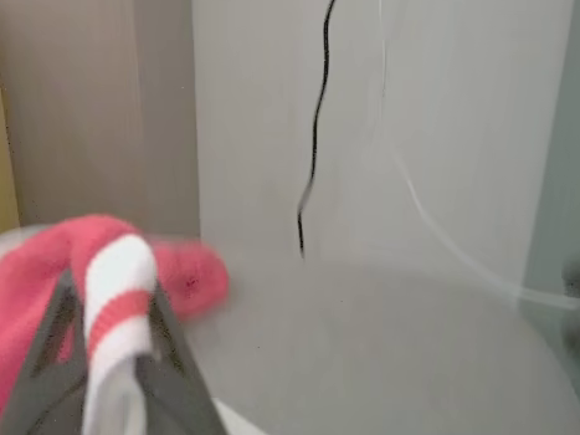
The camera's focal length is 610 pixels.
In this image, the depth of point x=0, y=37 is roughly 29 in.
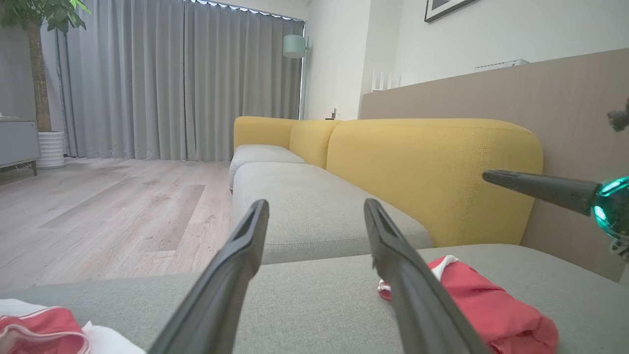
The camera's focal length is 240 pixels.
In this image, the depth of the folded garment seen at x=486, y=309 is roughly 10 in.
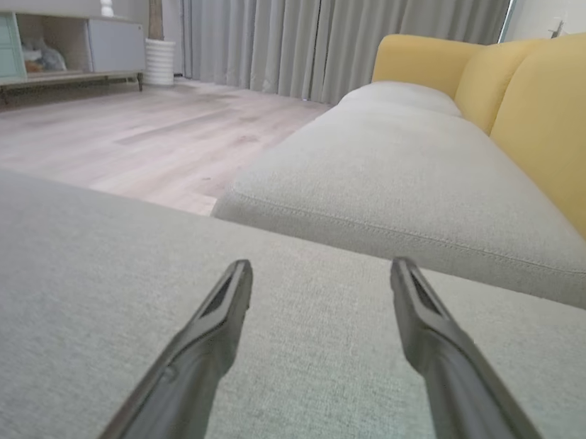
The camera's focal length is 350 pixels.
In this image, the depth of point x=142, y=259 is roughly 10 in.
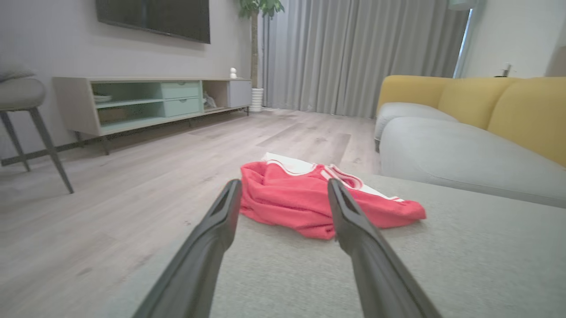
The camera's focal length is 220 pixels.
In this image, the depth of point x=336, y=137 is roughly 88 in.
